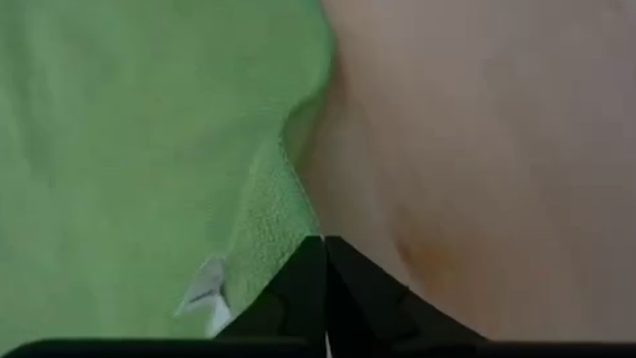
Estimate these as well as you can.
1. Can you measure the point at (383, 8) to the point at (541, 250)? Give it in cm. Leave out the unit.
9.8
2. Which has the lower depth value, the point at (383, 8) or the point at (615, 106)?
point at (615, 106)
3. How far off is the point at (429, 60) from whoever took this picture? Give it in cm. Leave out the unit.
14.9
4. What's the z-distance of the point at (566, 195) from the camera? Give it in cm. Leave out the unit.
13.4
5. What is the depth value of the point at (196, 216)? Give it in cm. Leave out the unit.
17.7
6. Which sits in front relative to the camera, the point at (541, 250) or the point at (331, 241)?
point at (331, 241)
